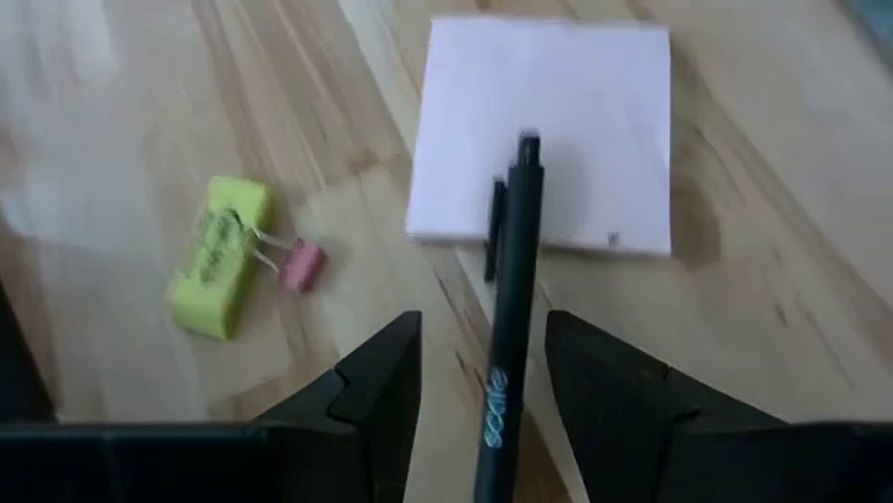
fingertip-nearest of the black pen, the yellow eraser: The black pen
